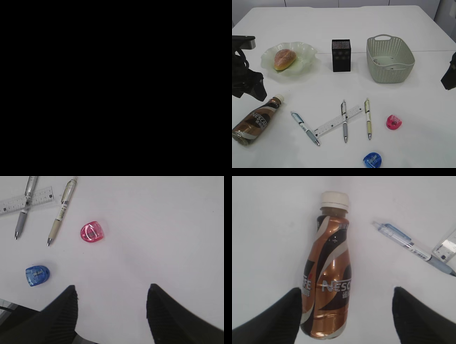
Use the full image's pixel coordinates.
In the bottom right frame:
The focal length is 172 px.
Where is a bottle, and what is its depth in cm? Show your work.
Location: (330, 277)
Edge pixels: (306, 263), (350, 267)
Apparent span = sqrt((350 - 306)^2 + (267 - 263)^2) = 44 px
Real span ≈ 5.1 cm
Depth = focal length * real span / apparent span = 172 * 5.1 / 44 = 19.9 cm
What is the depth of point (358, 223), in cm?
23.2
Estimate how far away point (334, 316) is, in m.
0.190
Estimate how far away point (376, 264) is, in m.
0.245
